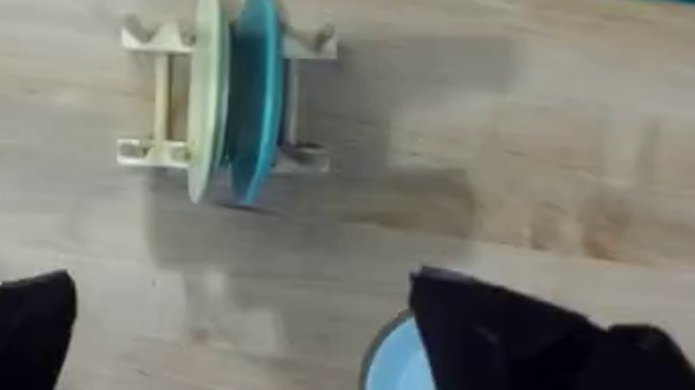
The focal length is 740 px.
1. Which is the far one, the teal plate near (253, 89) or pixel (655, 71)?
Pixel (655, 71)
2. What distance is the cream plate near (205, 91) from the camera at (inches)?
About 13.6 in
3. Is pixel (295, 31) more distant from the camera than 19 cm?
Yes
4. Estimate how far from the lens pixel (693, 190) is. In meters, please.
About 0.492 m
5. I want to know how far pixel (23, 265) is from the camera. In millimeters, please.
About 435 mm
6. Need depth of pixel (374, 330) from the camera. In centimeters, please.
About 46.9 cm
